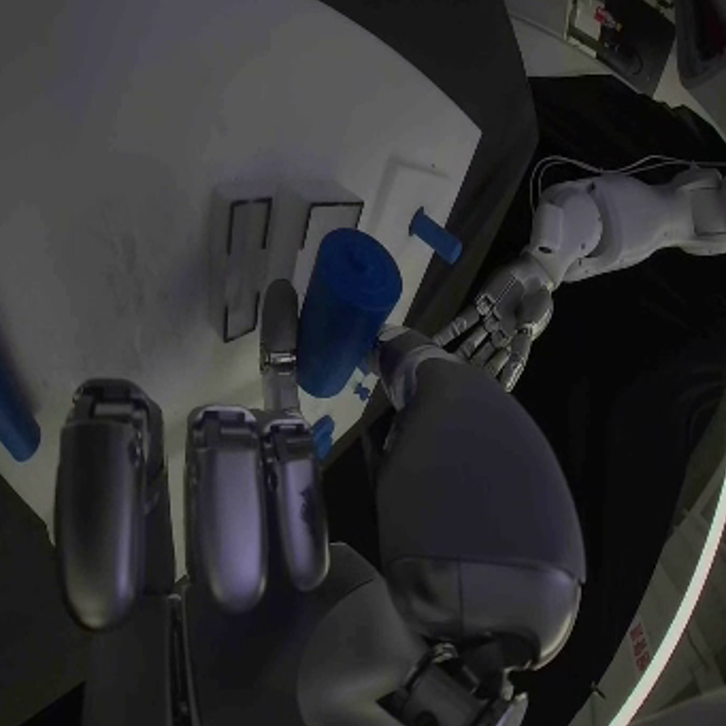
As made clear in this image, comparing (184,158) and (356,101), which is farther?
(356,101)

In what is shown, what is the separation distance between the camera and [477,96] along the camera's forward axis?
20.2 centimetres

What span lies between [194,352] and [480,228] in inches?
18.22

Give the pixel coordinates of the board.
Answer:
[77, 188]

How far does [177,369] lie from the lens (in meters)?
0.12

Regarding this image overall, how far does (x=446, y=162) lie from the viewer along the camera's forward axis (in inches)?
8.47

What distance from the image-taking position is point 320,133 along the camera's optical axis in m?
0.11

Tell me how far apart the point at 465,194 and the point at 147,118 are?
1.036ft

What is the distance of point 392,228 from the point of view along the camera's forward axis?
20.1cm

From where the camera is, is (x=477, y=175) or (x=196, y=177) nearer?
(x=196, y=177)

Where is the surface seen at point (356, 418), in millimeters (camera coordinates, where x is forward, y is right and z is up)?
(459, -10, -72)

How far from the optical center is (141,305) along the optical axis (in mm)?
86

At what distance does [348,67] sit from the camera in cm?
10.0

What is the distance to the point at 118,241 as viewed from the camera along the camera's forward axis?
0.07 m

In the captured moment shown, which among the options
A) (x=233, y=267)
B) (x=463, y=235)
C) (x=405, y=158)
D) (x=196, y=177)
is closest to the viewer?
(x=196, y=177)

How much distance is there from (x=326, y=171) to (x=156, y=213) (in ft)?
0.26

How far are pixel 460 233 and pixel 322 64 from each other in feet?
1.03

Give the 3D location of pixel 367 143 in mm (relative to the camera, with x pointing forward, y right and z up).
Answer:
(136, 4, 93)
